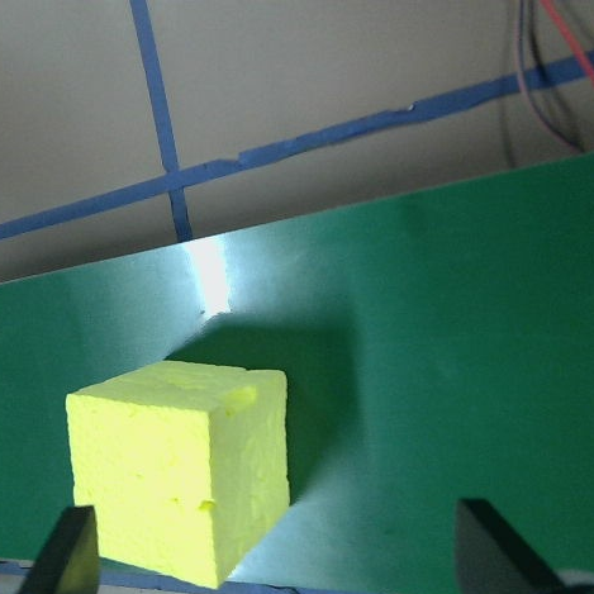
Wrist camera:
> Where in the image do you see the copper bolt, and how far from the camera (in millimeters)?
I'd need a view that shows the copper bolt, and this one doesn't.
